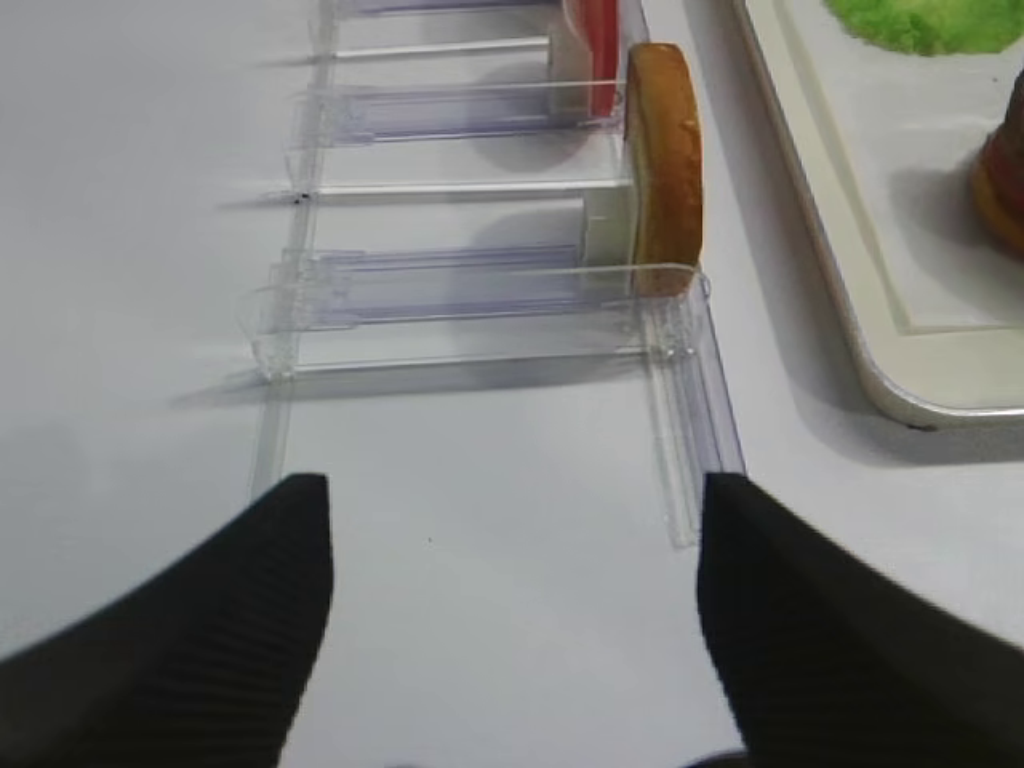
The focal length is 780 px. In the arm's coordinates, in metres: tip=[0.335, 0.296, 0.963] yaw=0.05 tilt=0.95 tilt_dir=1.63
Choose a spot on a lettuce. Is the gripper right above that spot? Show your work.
Lettuce: pixel (930, 28)
Going straight down, the gripper lands at: (524, 708)
Offset right in the image: about 0.219 m
Offset up in the image: about 0.320 m
Image right, in the arm's axes = (cos(yaw), sin(yaw)) = (cos(0.05), sin(0.05)) = (0.999, 0.050)
Image up, in the arm's axes = (-sin(yaw), cos(yaw)) = (-0.050, 0.999)
Move = offset right * image right + offset up * image up = 0.219 * (0.999, 0.050) + 0.320 * (-0.050, 0.999) = (0.203, 0.331) m
New position = tip + move = (0.335, 0.296) + (0.203, 0.331) = (0.538, 0.627) m
Length of the move = sqrt(0.203^2 + 0.331^2) = 0.388 m
Lined up (within 0.02 m)? 0.388 >= 0.02, so no
